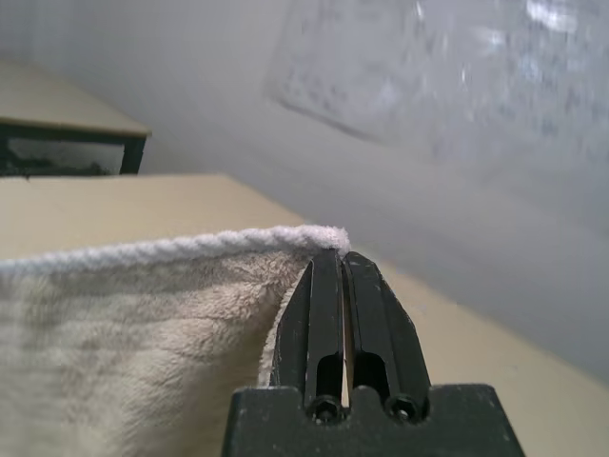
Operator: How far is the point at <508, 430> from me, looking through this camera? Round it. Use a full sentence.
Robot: The point at <508, 430> has a depth from the camera of 0.06 m.
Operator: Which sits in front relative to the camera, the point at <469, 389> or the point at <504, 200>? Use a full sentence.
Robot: Between the point at <469, 389> and the point at <504, 200>, the one more in the foreground is the point at <469, 389>.
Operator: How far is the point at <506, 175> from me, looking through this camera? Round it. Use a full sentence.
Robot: Relative to the camera, the point at <506, 175> sits at a depth of 1.06 m.
